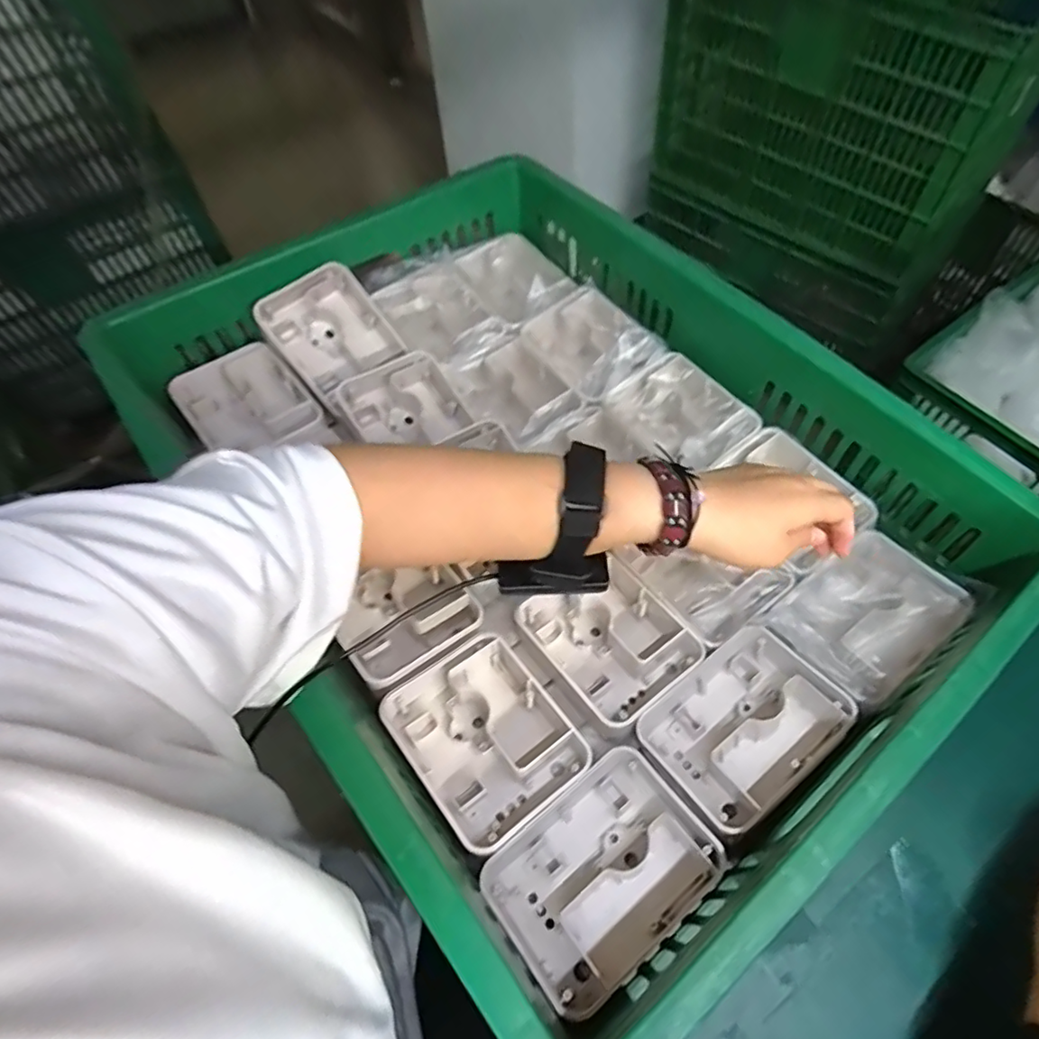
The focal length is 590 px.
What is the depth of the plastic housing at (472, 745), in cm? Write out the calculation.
Edges: (429, 666), (530, 816)
Physical span ≈ 12.8 cm
Apparent span = √((530 − 429)² + (816 − 666)²) = 181 px
Distance = focal length × physical span ÷ apparent span = 590 × 12.8 ÷ 181 = 41.7 cm
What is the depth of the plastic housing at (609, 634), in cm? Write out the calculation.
Edges: (520, 601), (632, 722)
Physical span ≈ 13.2 cm
Apparent span = √((632 − 520)² + (722 − 601)²) = 165 px
Distance = focal length × physical span ÷ apparent span = 590 × 13.2 ÷ 165 = 47.2 cm
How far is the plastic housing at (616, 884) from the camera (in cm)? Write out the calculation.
Edges: (525, 964), (691, 812)
Physical span ≈ 14.6 cm
Apparent span = √((691 − 525)² + (964 − 812)²) = 225 px
Distance = focal length × physical span ÷ apparent span = 590 × 14.6 ÷ 225 = 38.3 cm
